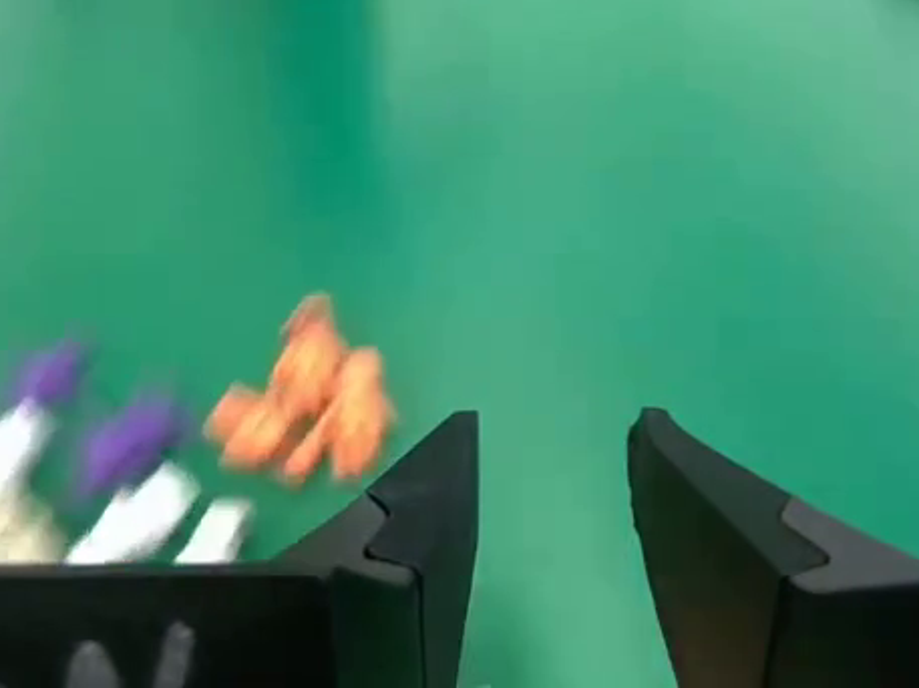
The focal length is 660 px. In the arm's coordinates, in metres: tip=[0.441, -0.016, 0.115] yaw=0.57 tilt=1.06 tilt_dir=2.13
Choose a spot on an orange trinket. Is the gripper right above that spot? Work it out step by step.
Orange trinket: at (302, 399)
Going straight down, the gripper lands at: (519, 618)
Offset right in the image ≈ -0.068 m
Offset up in the image ≈ 0.059 m
Image right, in the arm's axes = (cos(yaw), sin(yaw)) = (cos(0.57), sin(0.57)) = (0.842, 0.540)
Image up, in the arm's axes = (-sin(yaw), cos(yaw)) = (-0.540, 0.842)
Move = offset right × image right + offset up × image up = -0.068 × (0.842, 0.540) + 0.059 × (-0.540, 0.842) = (-0.089, 0.013) m
Target = tip + move = (0.441, -0.016) + (-0.089, 0.013) = (0.352, -0.003) m
Distance to move = √((-0.089)² + 0.013²) = 0.090 m
Lined up (within 0.02 m)? 0.090 ≥ 0.02, so no
